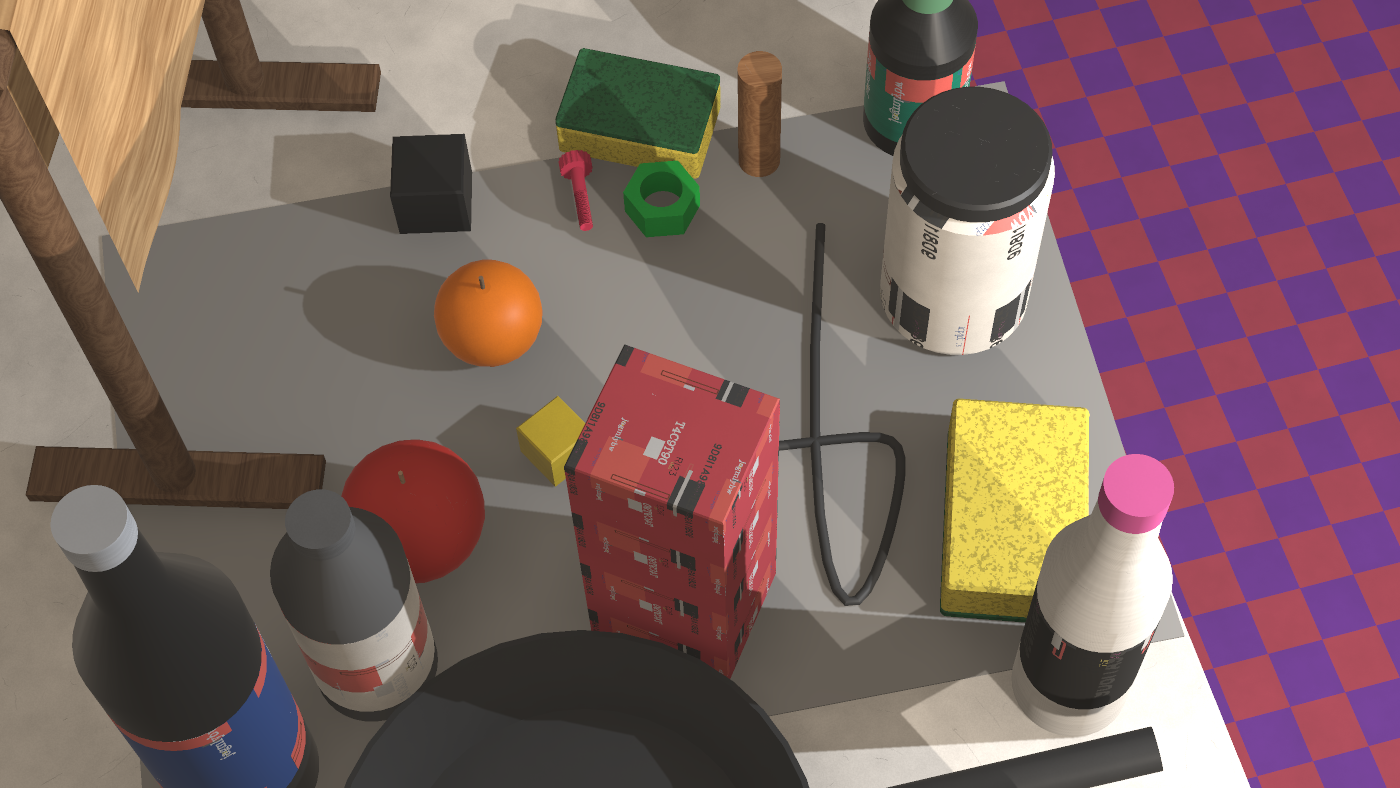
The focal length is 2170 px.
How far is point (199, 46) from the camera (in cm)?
134.4
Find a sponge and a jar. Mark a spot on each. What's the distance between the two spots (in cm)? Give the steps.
Sponge: at (1007, 501), depth ~ 113.9 cm
Jar: at (965, 219), depth ~ 110.6 cm
Difference across the image ~ 14.7 cm
Depth difference = 113.9 - 110.6 = 3.3 cm
Straight-line distance = sqrt(difference across the image**2 + depth difference**2) = sqrt(14.7**2 + 3.3**2) = 15.1 cm
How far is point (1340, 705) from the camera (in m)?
1.84
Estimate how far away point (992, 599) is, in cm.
112.4
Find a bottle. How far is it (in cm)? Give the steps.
Location: (352, 606)
Opposite edges: (292, 632), (411, 574)
Size in pixels = sqrt((411 - 292)**2 + (632 - 574)**2) = 132 px
Physical size ~ 6.3 cm
Distance = focal length * physical size / size in pixels = 2170 * 6.3 / 132 = 103.6 cm
